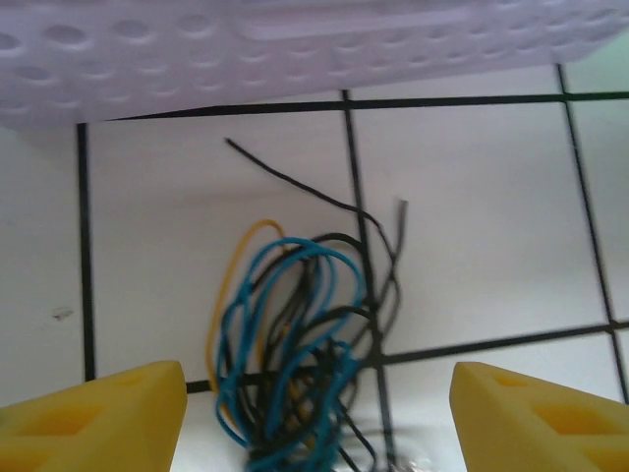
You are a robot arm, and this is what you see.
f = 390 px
**Need depth of the spot at pixel (452, 300) from the camera. In centimetres, please. Roughly is fine. Answer in a sentence.**
The distance from the camera to the spot at pixel (452, 300) is 15 centimeters.

**Not the pixel distance, the real one: how far is the spot at pixel (452, 300) from the spot at pixel (583, 131), in centimetres? Roughly is fine. Answer in a sentence.**
The straight-line distance between the spot at pixel (452, 300) and the spot at pixel (583, 131) is 10 centimeters.

**Depth of the spot at pixel (379, 360) from the viewer, in centimetres? Roughly is fine. Answer in a sentence.**
In camera coordinates, the spot at pixel (379, 360) has a depth of 14 centimeters.

**Any idea how far the spot at pixel (114, 348) is from the spot at pixel (433, 454), in centimetres? Roughly is fine. Answer in a sentence.**
The 3D distance between the spot at pixel (114, 348) and the spot at pixel (433, 454) comes to 12 centimeters.

**Hey, which is nearer the camera, the spot at pixel (583, 131) or the spot at pixel (394, 432)? Answer in a sentence.**
In this photo, of the spot at pixel (583, 131) and the spot at pixel (394, 432), the one closer to the camera is the spot at pixel (394, 432).

